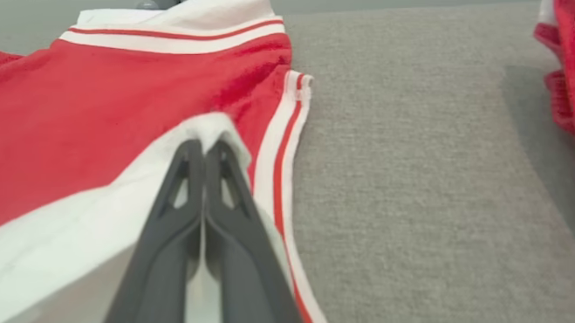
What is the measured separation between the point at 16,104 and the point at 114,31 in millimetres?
77

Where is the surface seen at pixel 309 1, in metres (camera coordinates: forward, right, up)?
(0.575, 0.028, 0.215)

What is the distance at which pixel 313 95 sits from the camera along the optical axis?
0.23m

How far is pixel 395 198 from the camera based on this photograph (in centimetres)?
18.0

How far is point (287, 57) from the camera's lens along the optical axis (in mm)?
233

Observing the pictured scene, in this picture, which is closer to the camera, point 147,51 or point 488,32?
point 147,51

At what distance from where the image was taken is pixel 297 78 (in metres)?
0.22

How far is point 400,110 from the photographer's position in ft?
0.71

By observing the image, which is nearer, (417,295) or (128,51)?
(417,295)

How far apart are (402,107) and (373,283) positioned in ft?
0.31

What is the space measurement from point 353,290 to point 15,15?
690mm

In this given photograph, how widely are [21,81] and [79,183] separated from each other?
10.8 centimetres

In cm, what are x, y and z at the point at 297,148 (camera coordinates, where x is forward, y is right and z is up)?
(20.0, 0.4, 0.6)

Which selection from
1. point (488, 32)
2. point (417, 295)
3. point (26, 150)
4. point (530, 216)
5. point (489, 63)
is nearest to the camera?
point (417, 295)

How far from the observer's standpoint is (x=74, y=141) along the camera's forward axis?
0.20m

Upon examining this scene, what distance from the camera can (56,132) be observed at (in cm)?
20.5

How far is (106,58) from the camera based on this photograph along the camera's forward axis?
24.8 centimetres

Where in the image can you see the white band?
[18, 291]
